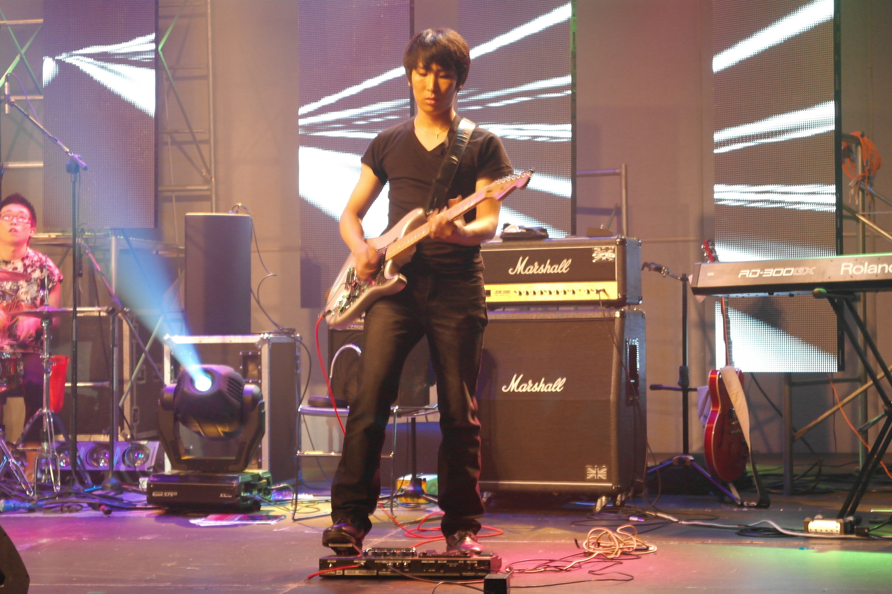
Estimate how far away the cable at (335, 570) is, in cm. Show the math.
Edges: (306, 578), (360, 564)
True span ~ 16.0 cm
Span in the image = sqrt((360 - 306)**2 + (578 - 564)**2) = 56 px
Focal length ~ 1910 px
Depth = focal length * true span / span in the image = 1910 * 16.0 / 56 = 545.7 cm
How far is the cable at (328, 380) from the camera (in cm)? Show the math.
Edges: (322, 311), (343, 435)
True span ~ 38.5 cm
Span in the image = sqrt((343 - 322)**2 + (435 - 311)**2) = 126 px
Depth = focal length * true span / span in the image = 1910 * 38.5 / 126 = 583.6 cm
